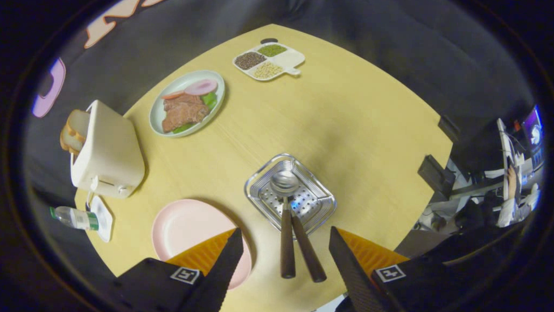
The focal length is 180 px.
Depth to the spot at pixel (377, 223), please.
approx. 26.0 centimetres
Depth to the spot at pixel (337, 140), please.
approx. 32.5 centimetres
Depth to the spot at pixel (169, 179), please.
approx. 30.9 centimetres
Depth to the spot at pixel (195, 71), please.
approx. 37.5 centimetres
Depth to the spot at pixel (332, 167), please.
approx. 30.6 centimetres
Depth to the spot at pixel (372, 206), please.
approx. 27.4 centimetres
What is the distance between the camera and the spot at pixel (280, 73)?
approx. 38.5 centimetres
how far is the spot at pixel (337, 140) from the spot at pixel (280, 73) in real life
approx. 23.3 centimetres
